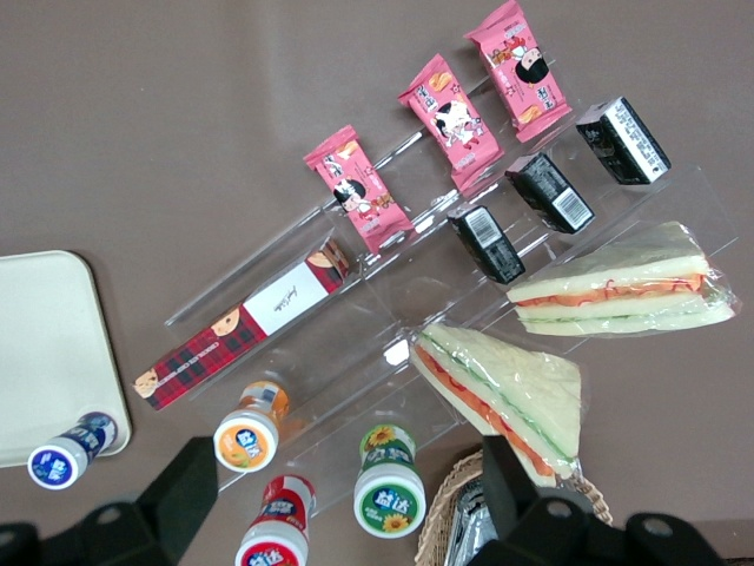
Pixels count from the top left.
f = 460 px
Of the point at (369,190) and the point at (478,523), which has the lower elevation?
The point at (369,190)
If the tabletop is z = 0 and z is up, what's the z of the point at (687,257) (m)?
0.247m
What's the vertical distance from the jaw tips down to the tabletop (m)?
0.390m
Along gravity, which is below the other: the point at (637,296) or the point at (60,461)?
The point at (60,461)
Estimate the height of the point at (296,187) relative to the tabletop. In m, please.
0.000m
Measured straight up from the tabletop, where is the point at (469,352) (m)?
0.194m
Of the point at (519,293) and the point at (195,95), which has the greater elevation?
The point at (519,293)
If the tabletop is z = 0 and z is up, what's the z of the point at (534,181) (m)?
0.144m
